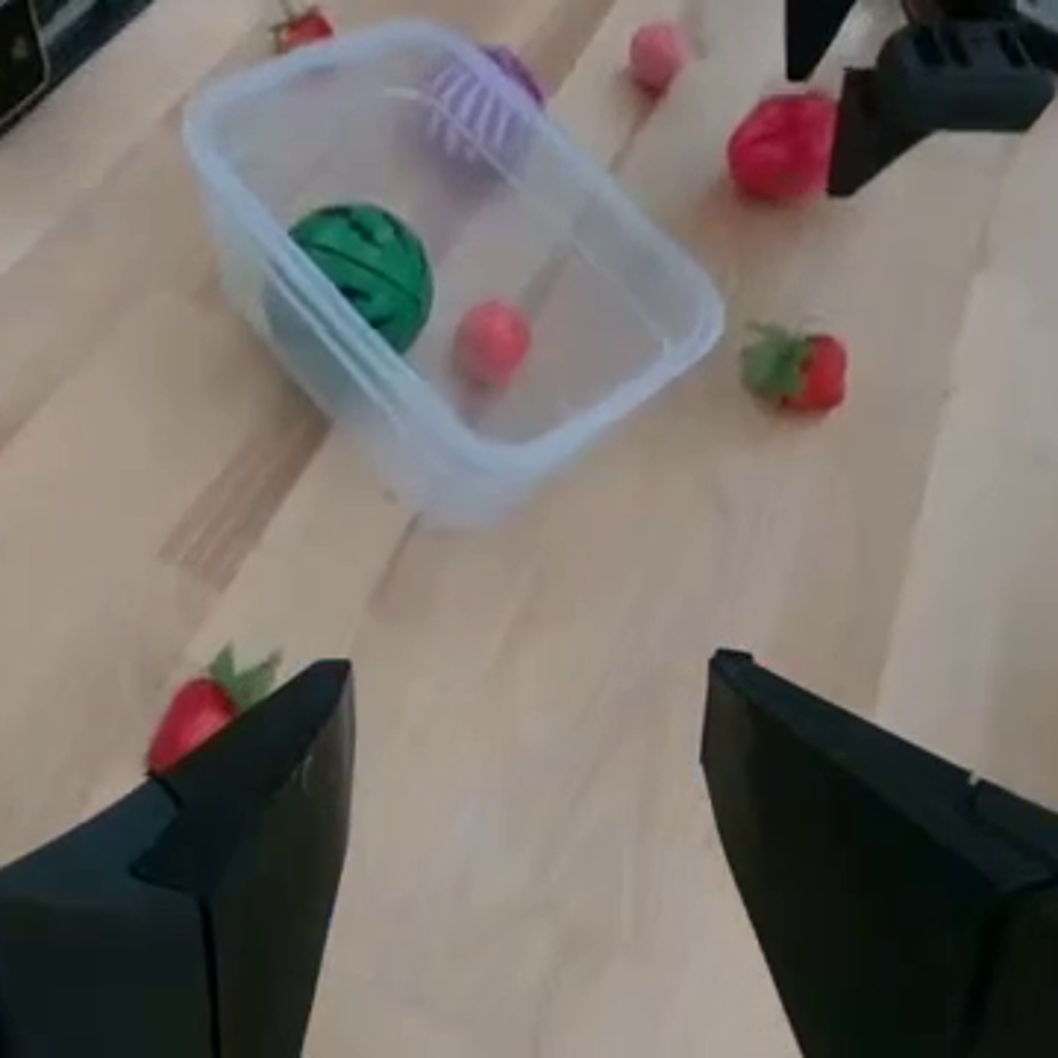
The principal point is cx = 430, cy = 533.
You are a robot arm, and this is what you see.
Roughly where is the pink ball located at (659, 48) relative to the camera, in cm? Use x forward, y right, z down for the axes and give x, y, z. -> 47.4, 11.4, -24.3
